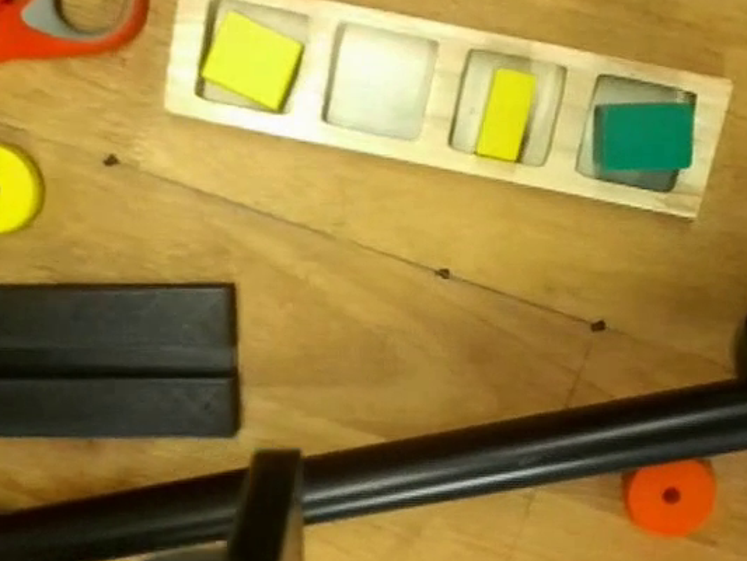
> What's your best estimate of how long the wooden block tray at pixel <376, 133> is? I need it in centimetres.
21.4 centimetres, roughly.
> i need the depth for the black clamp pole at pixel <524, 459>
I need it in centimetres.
40.1 centimetres.
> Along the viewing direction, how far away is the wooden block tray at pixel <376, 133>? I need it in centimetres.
Roughly 40.6 centimetres.
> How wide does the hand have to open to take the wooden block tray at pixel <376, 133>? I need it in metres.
Somewhere near 0.053 metres.
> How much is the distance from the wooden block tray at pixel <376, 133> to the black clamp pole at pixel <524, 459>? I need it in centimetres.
~14.1 centimetres
